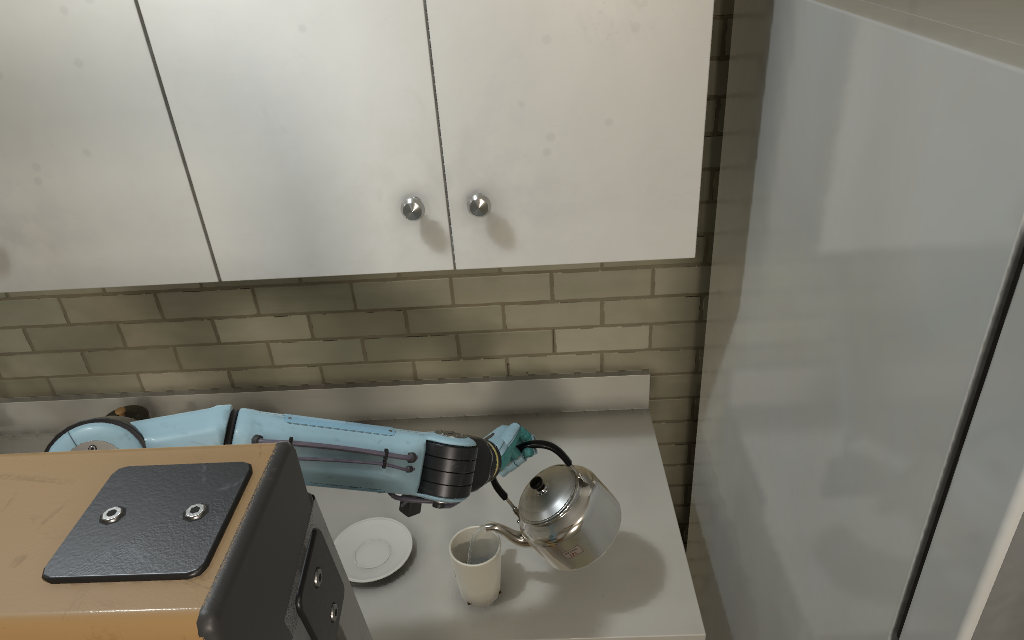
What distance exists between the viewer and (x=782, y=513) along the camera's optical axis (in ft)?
3.26

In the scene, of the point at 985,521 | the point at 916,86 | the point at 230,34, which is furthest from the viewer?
the point at 230,34

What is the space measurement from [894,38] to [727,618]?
3.543ft

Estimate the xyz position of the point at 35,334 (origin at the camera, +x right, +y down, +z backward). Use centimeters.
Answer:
(-104.3, 3.2, -156.0)

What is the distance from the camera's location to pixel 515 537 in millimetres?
1132

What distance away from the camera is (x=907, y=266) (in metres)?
0.62

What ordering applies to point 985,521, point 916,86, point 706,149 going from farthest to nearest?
point 706,149 > point 916,86 > point 985,521

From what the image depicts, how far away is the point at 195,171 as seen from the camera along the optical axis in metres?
1.00

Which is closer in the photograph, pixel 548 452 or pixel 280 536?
pixel 280 536

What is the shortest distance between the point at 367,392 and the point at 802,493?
3.232 ft

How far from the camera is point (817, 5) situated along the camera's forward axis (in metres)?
0.79

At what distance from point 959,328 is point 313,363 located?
1.31m

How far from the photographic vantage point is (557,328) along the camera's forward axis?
1537mm

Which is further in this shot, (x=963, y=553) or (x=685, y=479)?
(x=685, y=479)

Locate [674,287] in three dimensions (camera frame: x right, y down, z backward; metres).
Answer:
(0.338, -0.068, -1.482)

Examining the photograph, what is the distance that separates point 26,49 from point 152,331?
752mm

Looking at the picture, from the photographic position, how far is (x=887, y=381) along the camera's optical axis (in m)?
0.67

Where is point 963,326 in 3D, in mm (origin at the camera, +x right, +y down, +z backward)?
(346, 5, -546)

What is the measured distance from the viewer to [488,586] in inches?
45.47

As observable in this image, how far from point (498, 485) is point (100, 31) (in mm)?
819

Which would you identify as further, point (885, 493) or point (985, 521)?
point (885, 493)

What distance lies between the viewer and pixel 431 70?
0.93m

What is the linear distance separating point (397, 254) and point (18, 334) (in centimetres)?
104.8
